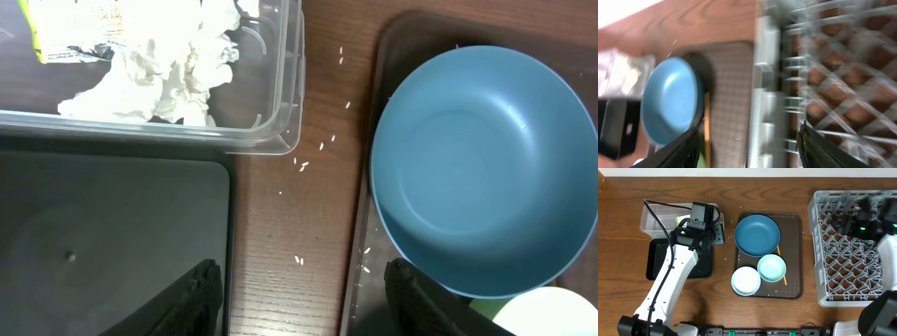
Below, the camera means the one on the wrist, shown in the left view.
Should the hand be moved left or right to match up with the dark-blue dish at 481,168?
Right
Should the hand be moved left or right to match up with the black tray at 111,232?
Left
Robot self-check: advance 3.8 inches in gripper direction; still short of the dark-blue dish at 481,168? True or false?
True
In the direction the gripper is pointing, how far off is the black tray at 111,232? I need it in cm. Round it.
13 centimeters
